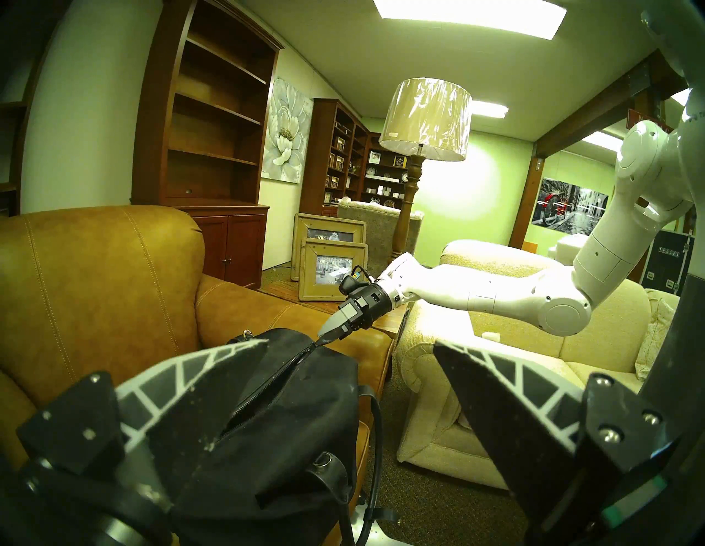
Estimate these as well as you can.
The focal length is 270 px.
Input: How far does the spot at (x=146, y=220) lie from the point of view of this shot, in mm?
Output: 717 mm
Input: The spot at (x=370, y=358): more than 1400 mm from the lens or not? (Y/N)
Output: N
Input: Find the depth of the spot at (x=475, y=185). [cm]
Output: 449.1 cm
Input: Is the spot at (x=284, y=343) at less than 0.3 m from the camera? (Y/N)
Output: N
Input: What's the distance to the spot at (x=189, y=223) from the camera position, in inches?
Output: 34.7 in
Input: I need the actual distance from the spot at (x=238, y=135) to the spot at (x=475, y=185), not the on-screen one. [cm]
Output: 392.1 cm
